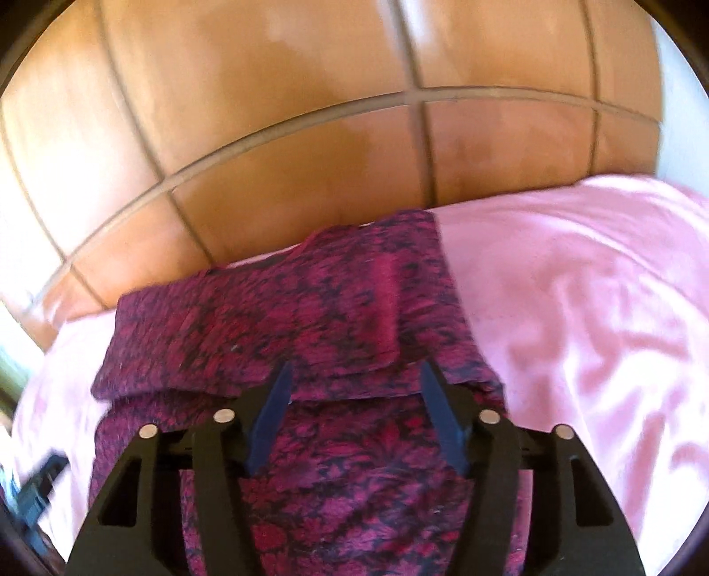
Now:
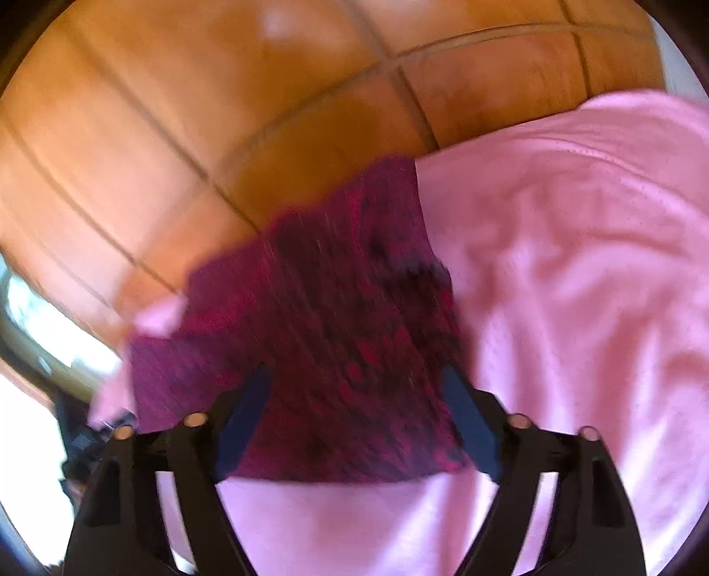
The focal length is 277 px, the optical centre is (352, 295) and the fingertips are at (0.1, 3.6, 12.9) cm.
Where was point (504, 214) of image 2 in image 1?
[545, 310]
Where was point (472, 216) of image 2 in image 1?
[505, 303]
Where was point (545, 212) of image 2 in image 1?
[582, 309]
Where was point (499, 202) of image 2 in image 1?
[535, 292]
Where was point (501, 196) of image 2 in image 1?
[536, 284]
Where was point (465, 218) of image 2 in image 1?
[498, 304]
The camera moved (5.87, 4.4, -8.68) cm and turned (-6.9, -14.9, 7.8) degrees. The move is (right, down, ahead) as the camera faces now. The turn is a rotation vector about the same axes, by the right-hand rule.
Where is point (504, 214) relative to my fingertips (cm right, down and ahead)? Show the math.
Same point in image 1: (545, 310)
Lens distortion: too large to triangulate
Depth ≈ 23.8 cm
Right of the camera ≈ 15.2 cm
Down from the camera ≈ -8.0 cm
Offset = (right, down, depth) - fingertips = (15.2, -8.0, 23.8) - (0.1, 3.6, 12.9) = (15.1, -11.6, 10.9) cm
Would the fingertips close on that exact spot? no
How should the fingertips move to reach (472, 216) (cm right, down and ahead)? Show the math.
Same point in image 1: (505, 303)
Lens distortion: noticeable, but triangulation still works here
Without the rotation = (505, 303) rotated by (6.9, 14.9, -7.8) degrees = (617, 236)
Shift in x = 617 - 472 = 145 px
Pixels from centre = 617 - 352 = 265 px
Depth = (focal length * move right - pixels from centre * move ahead) / shift = (277 * 5.87 - 265 * (-8.68)) / 145 = (1625.99 - (-2300.2)) / 145 = 3926.19 / 145 = 27.1 cm
Right of the camera ≈ 12.9 cm
Down from the camera ≈ -8.5 cm
Offset = (right, down, depth) - fingertips = (12.9, -8.5, 27.1) - (0.1, 3.6, 12.9) = (12.8, -12.1, 14.2) cm
Would the fingertips close on that exact spot? no
